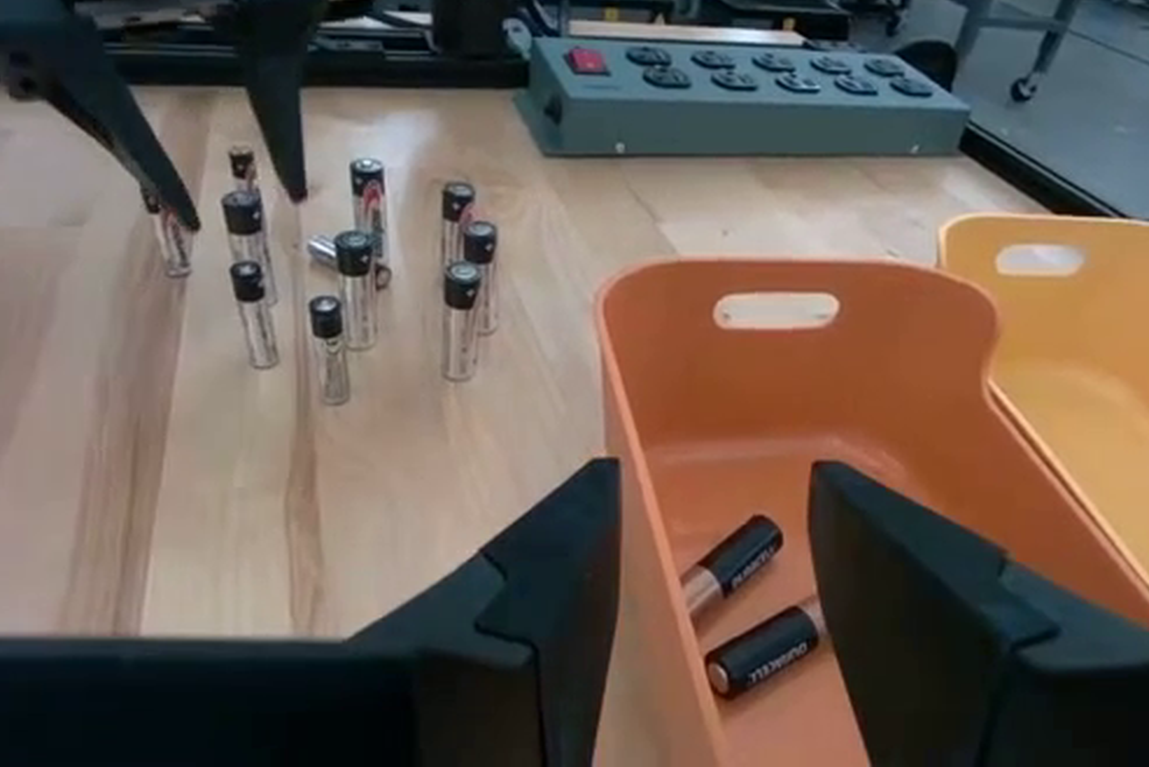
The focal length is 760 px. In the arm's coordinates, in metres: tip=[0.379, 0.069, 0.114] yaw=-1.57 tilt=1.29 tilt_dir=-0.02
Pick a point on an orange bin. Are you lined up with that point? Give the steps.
Orange bin: at (786, 383)
Spot straight below the gripper: (685, 657)
Error right in the picture: about 0.048 m
Error up in the picture: about 0.142 m
Picture right, in the arm's axes = (cos(yaw), sin(yaw)) = (cos(-1.57), sin(-1.57)) = (0.001, -1.000)
Picture up, in the arm's axes = (-sin(yaw), cos(yaw)) = (1.000, 0.001)
Move = error right * picture right + error up * picture up = 0.048 * (0.001, -1.000) + 0.142 * (1.000, 0.001) = (0.142, -0.048) m
Target = tip + move = (0.379, 0.069) + (0.142, -0.048) = (0.521, 0.021) m
Distance to move = sqrt(0.142^2 + (-0.048)^2) = 0.150 m
Lined up (within 0.02 m)? 0.150 >= 0.02, so no
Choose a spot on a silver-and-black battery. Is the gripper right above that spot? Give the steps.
Silver-and-black battery: at (248, 278)
Spot straight below the gripper: (685, 657)
Error right in the picture: about -0.152 m
Error up in the picture: about 0.158 m
Picture right, in the arm's axes = (cos(yaw), sin(yaw)) = (cos(-1.57), sin(-1.57)) = (0.001, -1.000)
Picture up, in the arm's axes = (-sin(yaw), cos(yaw)) = (1.000, 0.001)
Move = error right * picture right + error up * picture up = -0.152 * (0.001, -1.000) + 0.158 * (1.000, 0.001) = (0.158, 0.152) m
Target = tip + move = (0.379, 0.069) + (0.158, 0.152) = (0.537, 0.221) m
Distance to move = sqrt(0.158^2 + 0.152^2) = 0.219 m
Lined up (within 0.02 m)? 0.219 >= 0.02, so no
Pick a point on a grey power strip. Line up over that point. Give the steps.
Grey power strip: at (625, 99)
Spot straight below the gripper: (685, 657)
Error right in the picture: about -0.021 m
Error up in the picture: about 0.395 m
Picture right, in the arm's axes = (cos(yaw), sin(yaw)) = (cos(-1.57), sin(-1.57)) = (0.001, -1.000)
Picture up, in the arm's axes = (-sin(yaw), cos(yaw)) = (1.000, 0.001)
Move = error right * picture right + error up * picture up = -0.021 * (0.001, -1.000) + 0.395 * (1.000, 0.001) = (0.395, 0.021) m
Target = tip + move = (0.379, 0.069) + (0.395, 0.021) = (0.774, 0.090) m
Distance to move = sqrt(0.395^2 + 0.021^2) = 0.396 m
Lined up to begin with (within 0.02 m)? 0.396 >= 0.02, so no
